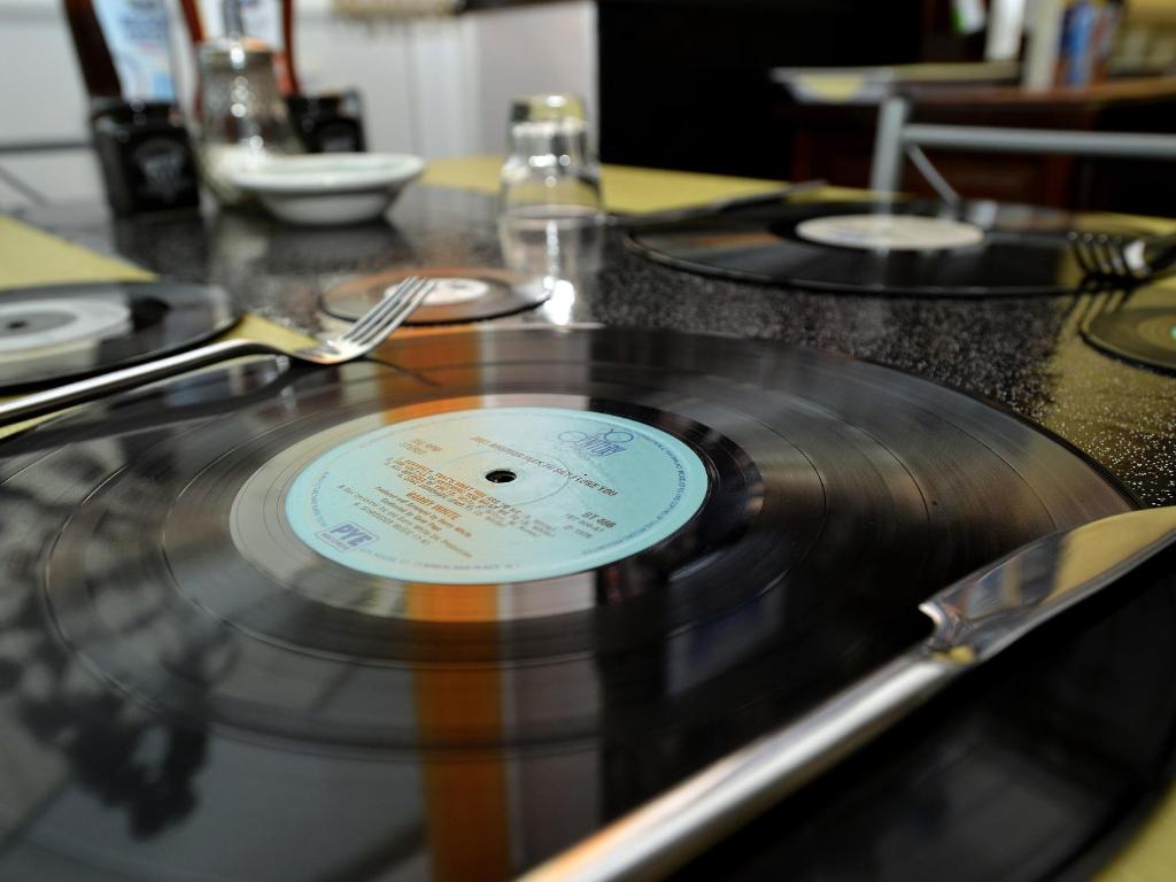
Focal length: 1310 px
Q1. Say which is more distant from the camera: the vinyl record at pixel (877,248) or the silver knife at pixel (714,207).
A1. the silver knife

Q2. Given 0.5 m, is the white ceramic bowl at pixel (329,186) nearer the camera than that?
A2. no

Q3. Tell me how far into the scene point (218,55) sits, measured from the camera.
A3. 102 cm

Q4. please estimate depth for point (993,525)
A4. 50 cm

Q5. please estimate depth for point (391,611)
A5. 48 cm

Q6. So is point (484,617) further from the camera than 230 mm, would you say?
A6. yes

